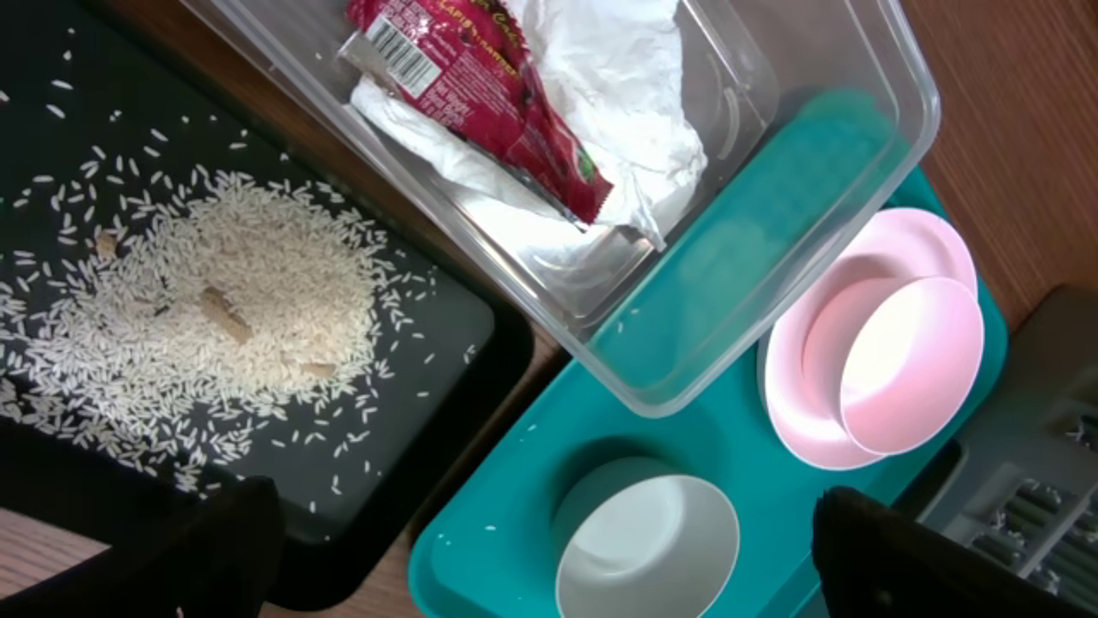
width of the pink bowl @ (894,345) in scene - 0.119 m.
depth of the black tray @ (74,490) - 0.257 m.
